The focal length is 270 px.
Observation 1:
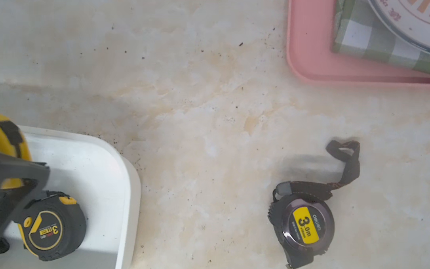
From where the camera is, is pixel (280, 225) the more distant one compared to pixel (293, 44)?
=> Nope
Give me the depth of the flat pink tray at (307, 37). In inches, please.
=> Approximately 12.2 in
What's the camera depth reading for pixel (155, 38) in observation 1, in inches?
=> Approximately 13.0 in
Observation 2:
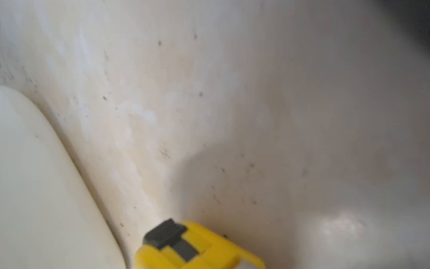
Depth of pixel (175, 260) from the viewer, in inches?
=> Approximately 3.0 in
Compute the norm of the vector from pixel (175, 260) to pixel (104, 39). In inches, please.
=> Approximately 2.8 in
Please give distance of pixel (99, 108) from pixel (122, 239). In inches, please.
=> Approximately 3.4 in
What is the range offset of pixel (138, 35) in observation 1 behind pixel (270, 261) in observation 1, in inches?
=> Approximately 2.0 in
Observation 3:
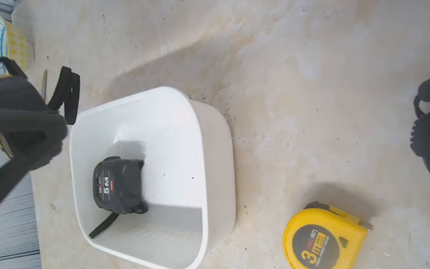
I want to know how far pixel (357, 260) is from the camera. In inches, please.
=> Approximately 8.0 in
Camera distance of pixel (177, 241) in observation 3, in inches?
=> Approximately 11.3 in
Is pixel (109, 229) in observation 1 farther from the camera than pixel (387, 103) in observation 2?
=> Yep
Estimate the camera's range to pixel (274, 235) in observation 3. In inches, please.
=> Approximately 9.8 in
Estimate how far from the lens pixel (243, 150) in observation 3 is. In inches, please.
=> Approximately 10.6 in
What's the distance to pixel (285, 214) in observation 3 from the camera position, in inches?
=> Approximately 9.5 in
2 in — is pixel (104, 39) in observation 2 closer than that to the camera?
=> Nope
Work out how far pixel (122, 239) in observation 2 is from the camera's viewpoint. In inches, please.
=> Approximately 6.4 in
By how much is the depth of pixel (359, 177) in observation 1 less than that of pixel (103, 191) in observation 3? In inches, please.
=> 2.5 in
